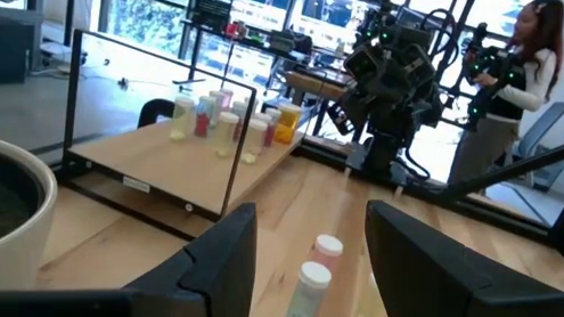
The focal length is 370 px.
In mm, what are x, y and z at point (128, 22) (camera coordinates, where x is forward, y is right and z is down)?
(3811, -1615, -1429)

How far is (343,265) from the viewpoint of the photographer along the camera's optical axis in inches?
17.74

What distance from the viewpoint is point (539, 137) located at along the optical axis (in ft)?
11.158

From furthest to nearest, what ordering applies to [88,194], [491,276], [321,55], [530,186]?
[530,186], [321,55], [88,194], [491,276]

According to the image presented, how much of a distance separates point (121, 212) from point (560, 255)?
764 millimetres

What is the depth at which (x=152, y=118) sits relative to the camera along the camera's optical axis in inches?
27.52

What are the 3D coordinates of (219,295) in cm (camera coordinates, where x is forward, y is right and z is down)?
(6.4, -1.1, 2.4)

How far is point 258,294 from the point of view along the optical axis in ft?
1.191

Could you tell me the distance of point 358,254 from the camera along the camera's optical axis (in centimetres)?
48.2

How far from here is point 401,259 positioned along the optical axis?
8.1 centimetres

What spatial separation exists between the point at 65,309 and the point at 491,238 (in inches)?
30.27

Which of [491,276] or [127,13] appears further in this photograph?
[127,13]

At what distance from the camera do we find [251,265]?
92 mm

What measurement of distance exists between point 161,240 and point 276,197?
21.2 centimetres

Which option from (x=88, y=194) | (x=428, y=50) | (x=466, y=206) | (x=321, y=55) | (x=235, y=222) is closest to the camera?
(x=235, y=222)

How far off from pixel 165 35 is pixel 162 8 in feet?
0.885

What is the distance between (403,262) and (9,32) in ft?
10.395

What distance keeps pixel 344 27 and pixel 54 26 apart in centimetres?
275.0

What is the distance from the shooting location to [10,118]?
213.1cm

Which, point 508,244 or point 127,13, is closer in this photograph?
point 508,244

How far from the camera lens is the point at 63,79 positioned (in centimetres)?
305.7

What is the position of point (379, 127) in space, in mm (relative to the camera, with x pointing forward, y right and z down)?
(741, 196, -63)

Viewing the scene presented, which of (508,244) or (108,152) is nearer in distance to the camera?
(108,152)
